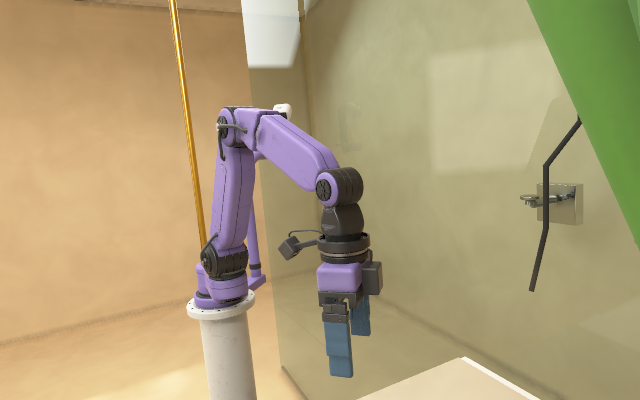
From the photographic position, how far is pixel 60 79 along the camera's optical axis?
3108mm

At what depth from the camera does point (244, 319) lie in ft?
3.071

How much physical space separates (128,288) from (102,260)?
340 millimetres

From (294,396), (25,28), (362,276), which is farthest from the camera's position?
(25,28)

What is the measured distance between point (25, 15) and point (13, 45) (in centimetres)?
25.6

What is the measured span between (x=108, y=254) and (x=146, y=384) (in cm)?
145.4

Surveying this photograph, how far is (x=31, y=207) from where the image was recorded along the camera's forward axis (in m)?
3.090

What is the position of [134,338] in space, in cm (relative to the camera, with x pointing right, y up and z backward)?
(-145.5, -108.7, -297.8)

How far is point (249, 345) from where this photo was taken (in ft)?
3.138

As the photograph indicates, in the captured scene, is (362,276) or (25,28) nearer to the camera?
(362,276)

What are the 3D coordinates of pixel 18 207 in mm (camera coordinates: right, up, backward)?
(-2425, -60, -3053)

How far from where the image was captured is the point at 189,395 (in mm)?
2187

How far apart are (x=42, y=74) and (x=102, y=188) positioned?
1.002 m

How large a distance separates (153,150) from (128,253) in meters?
0.957

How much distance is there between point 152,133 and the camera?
11.268 ft

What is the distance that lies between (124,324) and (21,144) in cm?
168.4

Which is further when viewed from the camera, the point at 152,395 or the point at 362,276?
the point at 152,395

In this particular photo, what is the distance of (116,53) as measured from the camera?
326.5cm

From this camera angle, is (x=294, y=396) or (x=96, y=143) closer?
(x=294, y=396)

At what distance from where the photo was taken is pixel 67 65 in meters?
3.121

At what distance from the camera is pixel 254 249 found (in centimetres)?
114.8

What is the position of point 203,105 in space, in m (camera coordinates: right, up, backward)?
(-1.107, 0.898, -3.606)

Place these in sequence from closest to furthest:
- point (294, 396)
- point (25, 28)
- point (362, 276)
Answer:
point (362, 276) < point (294, 396) < point (25, 28)
